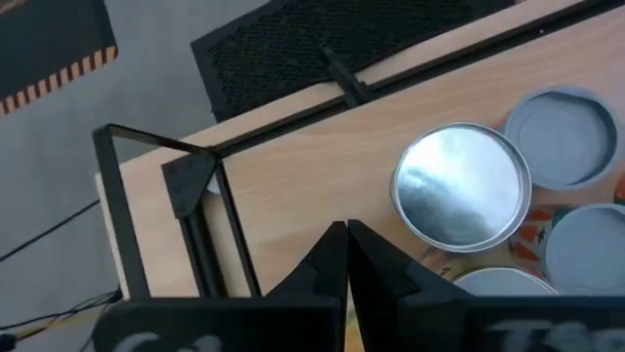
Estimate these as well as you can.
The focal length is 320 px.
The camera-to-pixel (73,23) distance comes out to 1.42 m.
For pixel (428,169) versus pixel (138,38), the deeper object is pixel (138,38).
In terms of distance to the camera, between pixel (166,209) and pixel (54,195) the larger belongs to pixel (54,195).
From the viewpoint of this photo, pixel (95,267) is 1.30 m away.
